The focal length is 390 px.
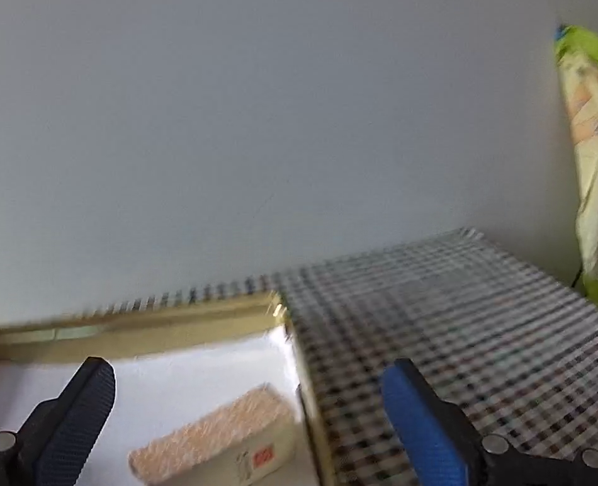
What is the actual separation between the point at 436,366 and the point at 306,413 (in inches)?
4.08

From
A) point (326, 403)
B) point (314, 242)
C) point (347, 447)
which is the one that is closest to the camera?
point (347, 447)

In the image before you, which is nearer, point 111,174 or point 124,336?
point 124,336

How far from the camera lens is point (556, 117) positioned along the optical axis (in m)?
0.484

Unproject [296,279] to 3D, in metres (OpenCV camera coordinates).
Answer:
(-0.002, 0.036, 0.382)

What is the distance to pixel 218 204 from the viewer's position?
0.358m

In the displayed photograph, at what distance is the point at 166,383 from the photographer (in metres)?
0.239

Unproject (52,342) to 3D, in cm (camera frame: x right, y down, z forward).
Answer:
(-18.5, 7.6, 24.4)

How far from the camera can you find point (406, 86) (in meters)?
0.384

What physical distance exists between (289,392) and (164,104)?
0.842 feet

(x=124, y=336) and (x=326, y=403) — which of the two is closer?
(x=326, y=403)

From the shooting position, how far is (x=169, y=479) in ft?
0.419

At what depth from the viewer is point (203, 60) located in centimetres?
30.9

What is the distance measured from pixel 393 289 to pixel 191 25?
0.299 meters

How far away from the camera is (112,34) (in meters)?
0.273

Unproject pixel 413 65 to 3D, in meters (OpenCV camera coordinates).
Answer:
(0.129, -0.191, 0.379)

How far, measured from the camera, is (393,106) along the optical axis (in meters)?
0.386

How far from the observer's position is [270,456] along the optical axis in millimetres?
164

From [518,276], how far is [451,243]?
0.337ft

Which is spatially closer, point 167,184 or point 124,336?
point 124,336

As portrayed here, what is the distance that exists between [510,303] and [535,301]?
2.7 centimetres

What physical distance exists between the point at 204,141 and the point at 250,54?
0.092 meters

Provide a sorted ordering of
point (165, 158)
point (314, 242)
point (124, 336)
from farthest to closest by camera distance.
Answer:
point (314, 242), point (165, 158), point (124, 336)
